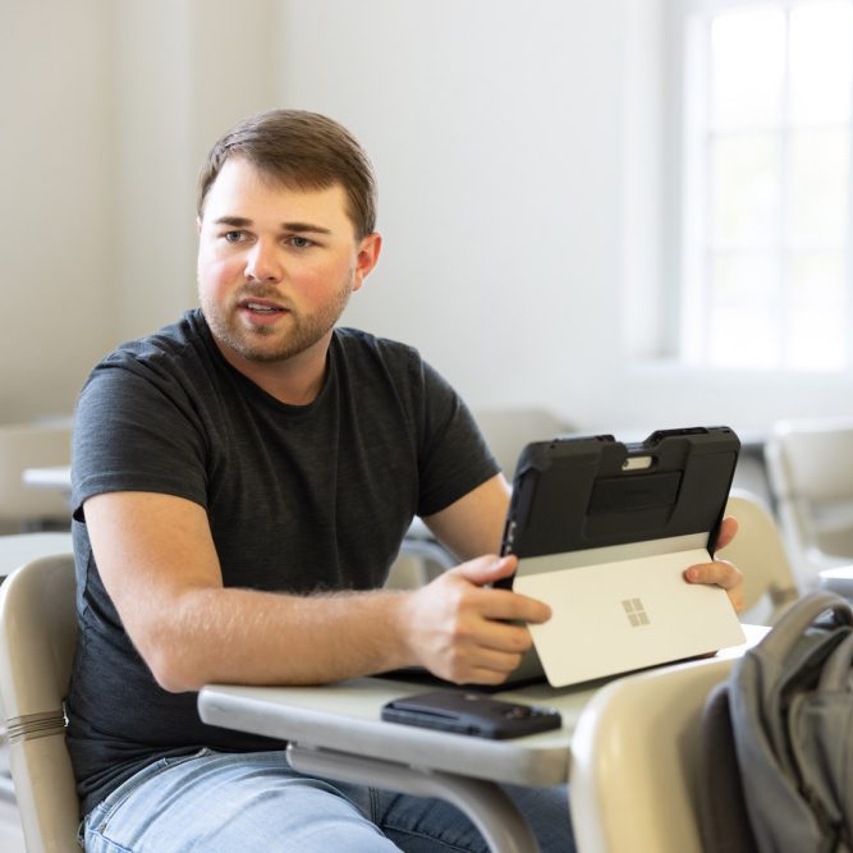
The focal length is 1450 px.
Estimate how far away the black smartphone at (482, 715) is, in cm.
113.2
